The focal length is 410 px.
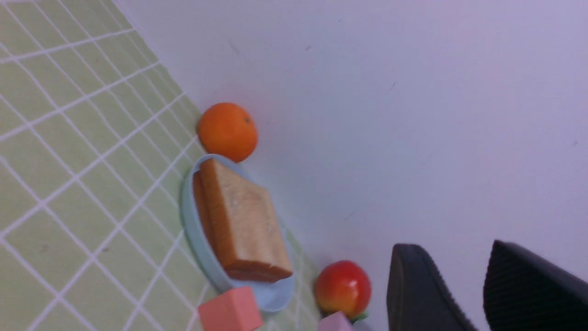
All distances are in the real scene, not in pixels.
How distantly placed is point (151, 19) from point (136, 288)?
1.159ft

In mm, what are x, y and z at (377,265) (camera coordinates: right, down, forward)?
(126, 149, 649)

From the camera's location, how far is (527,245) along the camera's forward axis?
0.618m

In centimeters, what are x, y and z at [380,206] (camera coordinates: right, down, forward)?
(12.3, 5.3, 61.1)

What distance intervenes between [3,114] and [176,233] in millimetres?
172

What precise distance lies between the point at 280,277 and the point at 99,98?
0.271m

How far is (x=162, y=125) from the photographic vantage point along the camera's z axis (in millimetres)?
497

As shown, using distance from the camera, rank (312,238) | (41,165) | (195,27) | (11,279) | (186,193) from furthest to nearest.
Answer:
(312,238) > (195,27) > (186,193) > (41,165) > (11,279)

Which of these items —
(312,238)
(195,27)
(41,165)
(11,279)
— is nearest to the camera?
(11,279)

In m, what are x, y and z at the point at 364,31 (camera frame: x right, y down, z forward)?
(0.084, -0.172, 0.515)

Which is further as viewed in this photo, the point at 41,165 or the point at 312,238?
the point at 312,238

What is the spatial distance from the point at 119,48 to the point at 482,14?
1.454 ft

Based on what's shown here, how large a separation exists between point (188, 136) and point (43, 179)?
251 millimetres

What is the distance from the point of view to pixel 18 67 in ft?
1.106

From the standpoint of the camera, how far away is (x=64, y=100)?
365 millimetres

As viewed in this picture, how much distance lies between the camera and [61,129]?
34.2 cm

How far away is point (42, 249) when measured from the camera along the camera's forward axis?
0.866ft

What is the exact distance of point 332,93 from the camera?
21.64 inches

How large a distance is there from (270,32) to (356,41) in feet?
0.354

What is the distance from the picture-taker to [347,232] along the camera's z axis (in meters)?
0.630

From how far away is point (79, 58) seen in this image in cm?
42.5

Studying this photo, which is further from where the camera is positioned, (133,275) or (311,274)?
(311,274)

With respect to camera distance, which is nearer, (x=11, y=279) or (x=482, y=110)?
(x=11, y=279)
